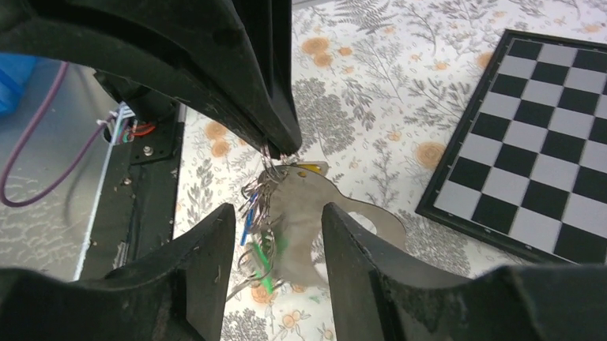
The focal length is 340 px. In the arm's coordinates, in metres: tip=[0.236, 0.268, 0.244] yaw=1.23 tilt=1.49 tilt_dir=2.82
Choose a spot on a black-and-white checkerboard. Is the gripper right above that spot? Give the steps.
Black-and-white checkerboard: at (519, 190)
Spot straight below the gripper: (277, 209)
Gap right in the picture ≈ 0.201 m
Gap up in the picture ≈ 0.110 m
Picture right, in the arm's axes = (cos(yaw), sin(yaw)) = (cos(1.23), sin(1.23)) = (0.334, 0.942)
Picture up, in the arm's axes = (-sin(yaw), cos(yaw)) = (-0.942, 0.334)
Move = gap right * picture right + gap up * picture up = 0.201 * (0.334, 0.942) + 0.110 * (-0.942, 0.334) = (-0.036, 0.226) m
Target = tip + move = (0.236, 0.268) + (-0.036, 0.226) = (0.200, 0.494) m
Distance to move = sqrt((-0.036)^2 + 0.226^2) = 0.229 m
Lined up (within 0.02 m)? 0.229 >= 0.02, so no
